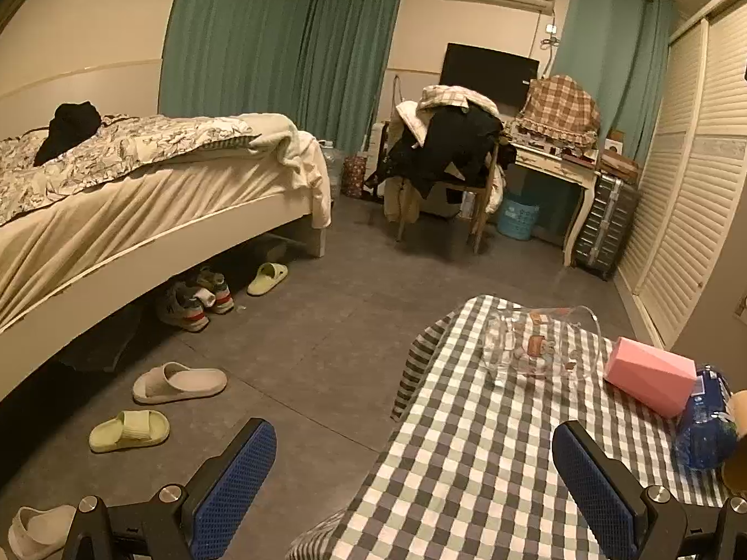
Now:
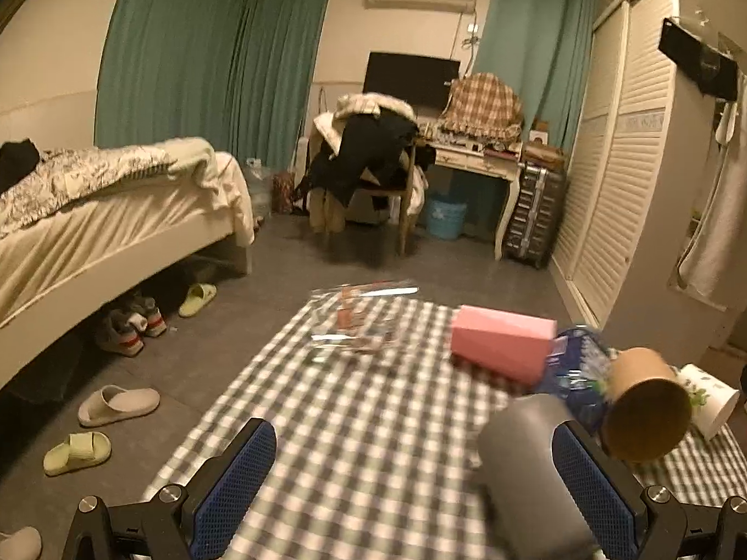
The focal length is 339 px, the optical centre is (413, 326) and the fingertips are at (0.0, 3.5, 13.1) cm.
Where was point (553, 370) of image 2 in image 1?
[695, 408]
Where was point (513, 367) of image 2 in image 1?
[663, 402]
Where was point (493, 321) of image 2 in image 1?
[649, 356]
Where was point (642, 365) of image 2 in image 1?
out of view
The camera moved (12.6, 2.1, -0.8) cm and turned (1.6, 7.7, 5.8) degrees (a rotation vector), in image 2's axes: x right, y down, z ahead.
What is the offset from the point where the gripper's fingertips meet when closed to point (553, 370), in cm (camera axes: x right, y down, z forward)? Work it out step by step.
Same point in image 1: (695, 408)
Lens distortion: too large to triangulate
Estimated depth ~ 25.5 cm
Right of the camera ~ 11.3 cm
Down from the camera ~ 3.6 cm
From the fingertips = (right, down, depth) - fingertips = (11.3, 3.6, 25.5) - (0.0, 3.5, 13.1) = (11.3, 0.1, 12.4) cm
Between the fingers? no
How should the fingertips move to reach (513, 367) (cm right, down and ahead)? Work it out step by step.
Same point in image 1: (663, 402)
Lens distortion: too large to triangulate
Estimated depth ~ 30.8 cm
Right of the camera ~ 9.4 cm
Down from the camera ~ 3.9 cm
From the fingertips = (right, down, depth) - fingertips = (9.4, 3.9, 30.8) - (0.0, 3.5, 13.1) = (9.4, 0.4, 17.7) cm
Between the fingers? no
